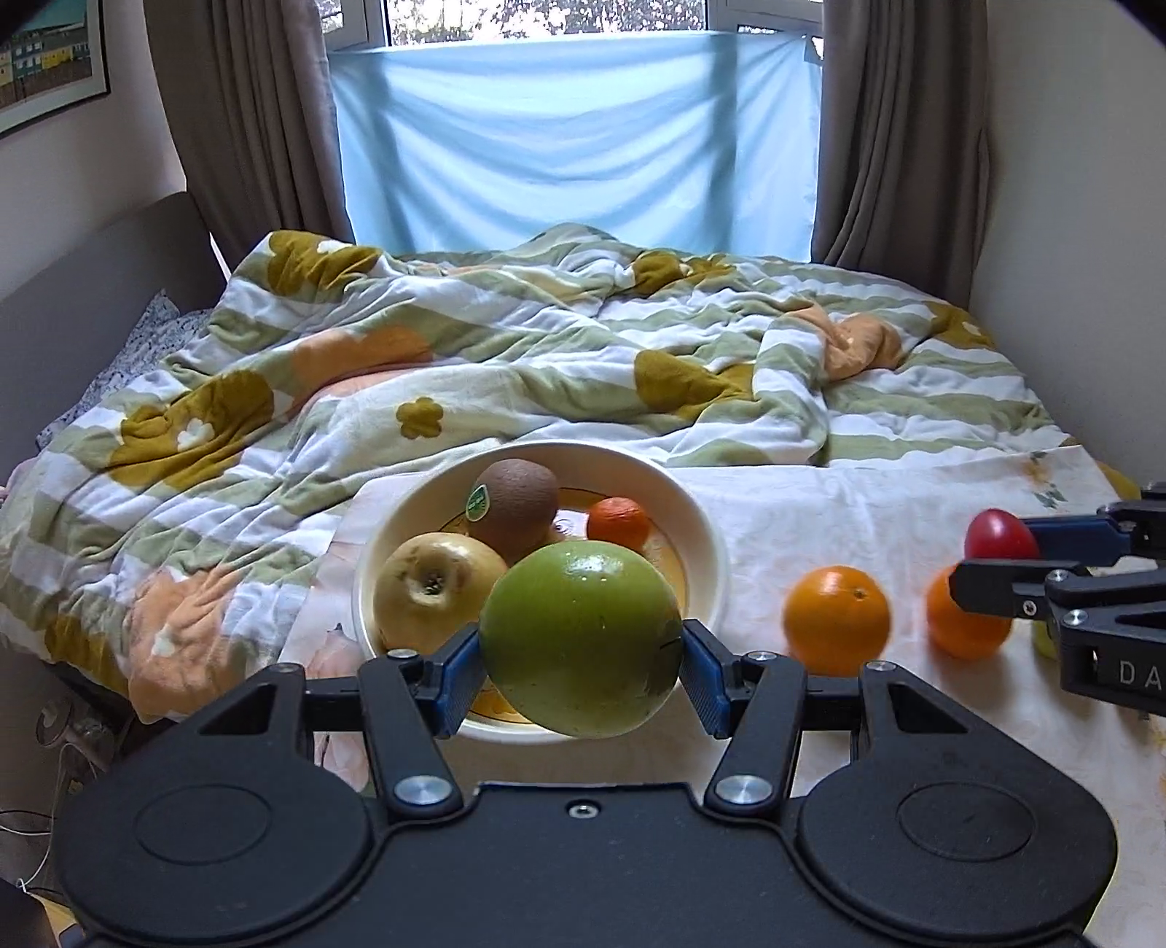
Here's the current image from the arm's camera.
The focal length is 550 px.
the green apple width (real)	1.9 inches
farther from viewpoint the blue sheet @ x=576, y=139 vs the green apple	the blue sheet
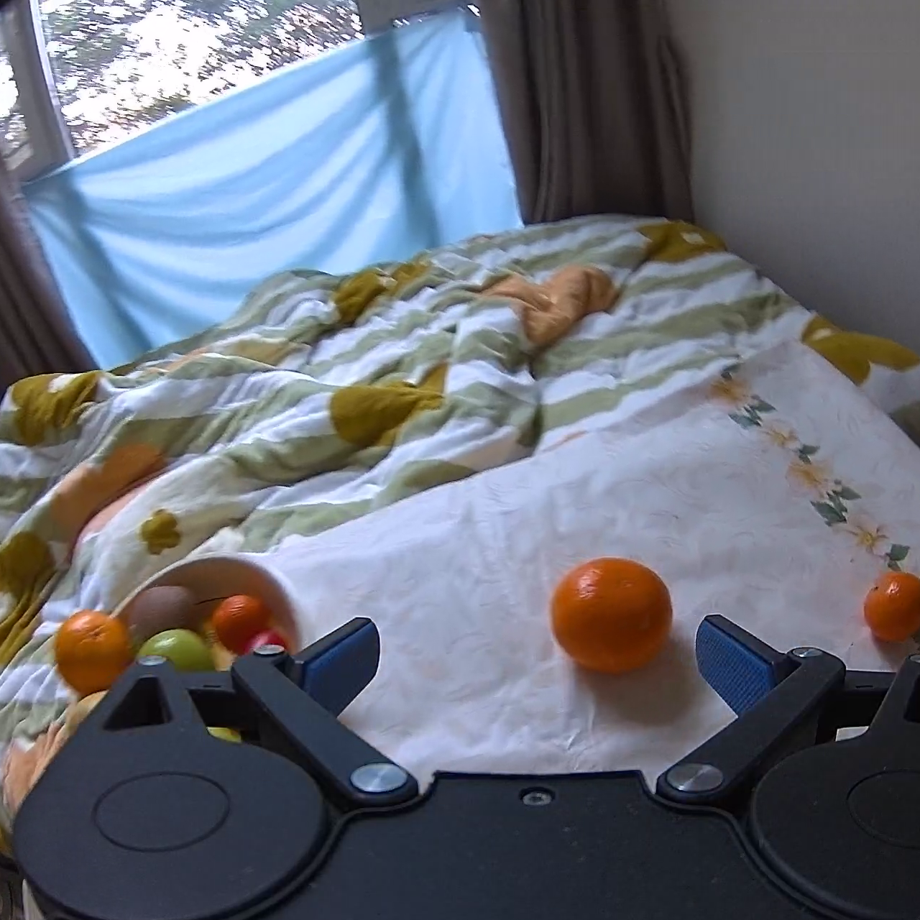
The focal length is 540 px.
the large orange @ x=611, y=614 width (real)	2.3 inches
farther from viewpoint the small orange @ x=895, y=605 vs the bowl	the bowl
